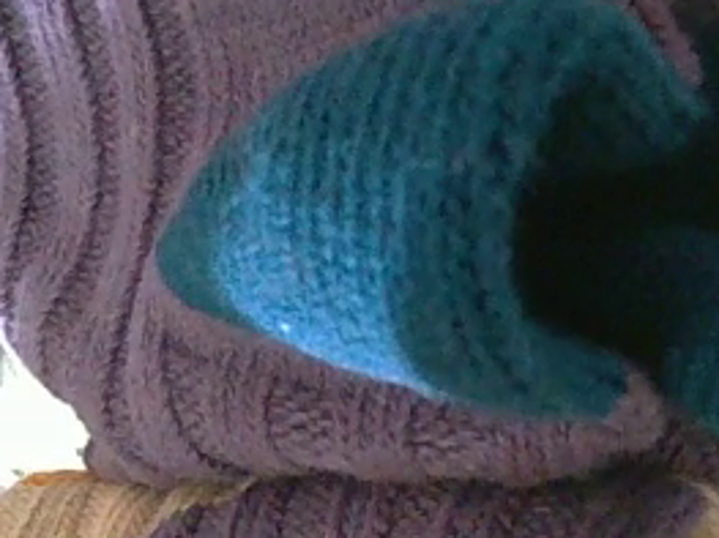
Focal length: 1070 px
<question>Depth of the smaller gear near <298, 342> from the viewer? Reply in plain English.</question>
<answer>The camera can't see the smaller gear from here.</answer>
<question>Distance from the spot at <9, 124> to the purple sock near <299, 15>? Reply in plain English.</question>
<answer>Looks like 1.6 in.</answer>
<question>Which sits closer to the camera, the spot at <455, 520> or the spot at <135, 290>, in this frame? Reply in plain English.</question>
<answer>The nearer one is the spot at <455, 520>.</answer>
